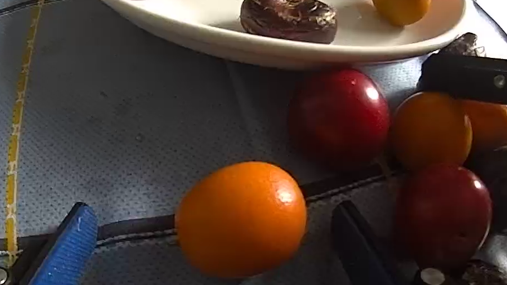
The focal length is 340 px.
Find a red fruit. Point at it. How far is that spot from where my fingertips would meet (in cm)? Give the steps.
Where the fingertips would meet: at (212, 207), depth ≈ 13.1 cm
Red fruit: at (340, 119), depth ≈ 11.3 cm
Ahead = object depth − fingertip depth = 11.3 − 13.1 = -1.8 cm
Right of the fingertips ≈ 4.4 cm
Down from the fingertips ≈ -3.4 cm
Distance = √(ahead² + right² + down²) = √((-1.8)² + 4.4² + (-3.4)²) = 5.8 cm
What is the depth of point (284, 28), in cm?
14.3
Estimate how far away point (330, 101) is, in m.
0.114
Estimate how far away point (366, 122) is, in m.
0.113
